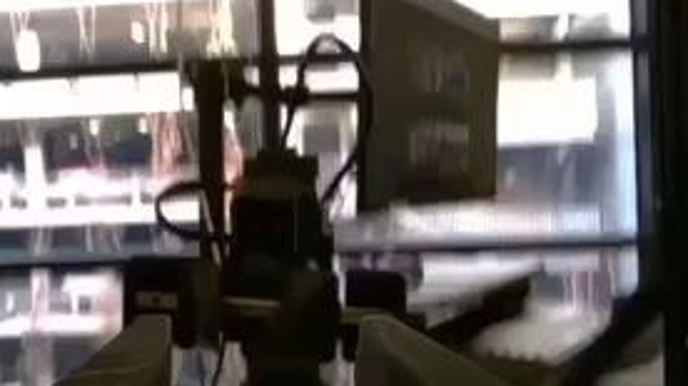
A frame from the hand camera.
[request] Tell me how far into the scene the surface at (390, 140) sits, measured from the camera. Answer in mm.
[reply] I'd estimate 1249 mm.
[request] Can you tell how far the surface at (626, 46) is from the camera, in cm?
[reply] About 351.5 cm from the camera.
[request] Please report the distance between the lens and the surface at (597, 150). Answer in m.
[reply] Roughly 3.491 m.
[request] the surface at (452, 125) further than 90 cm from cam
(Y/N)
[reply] Y.
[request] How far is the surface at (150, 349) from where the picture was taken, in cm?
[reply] 9.0 cm.
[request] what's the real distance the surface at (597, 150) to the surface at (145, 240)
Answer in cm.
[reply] roughly 186.4 cm
